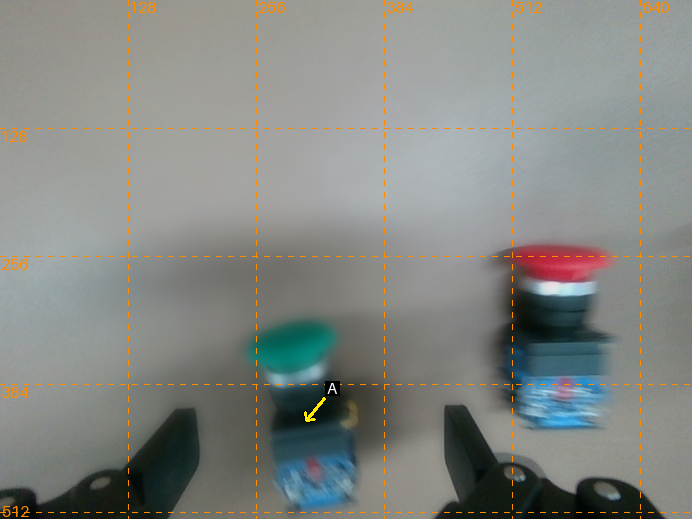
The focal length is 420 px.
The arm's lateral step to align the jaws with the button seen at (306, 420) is 0.3 inches to the left.
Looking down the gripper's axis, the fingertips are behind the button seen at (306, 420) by 0.4 inches.
